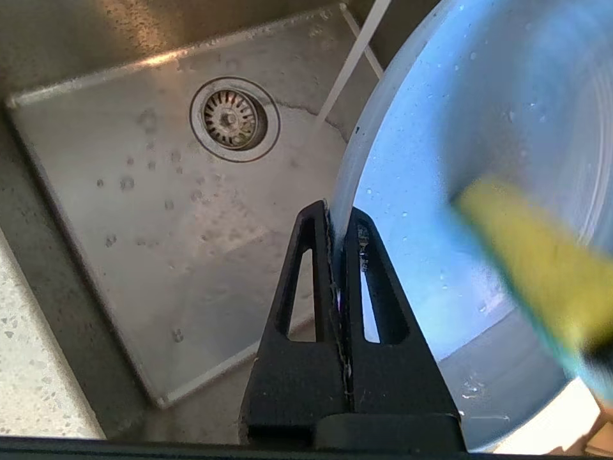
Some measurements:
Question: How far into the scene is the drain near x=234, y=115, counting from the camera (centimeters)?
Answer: I'd say 52.0 cm.

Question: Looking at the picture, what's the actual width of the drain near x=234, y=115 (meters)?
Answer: Close to 0.114 m.

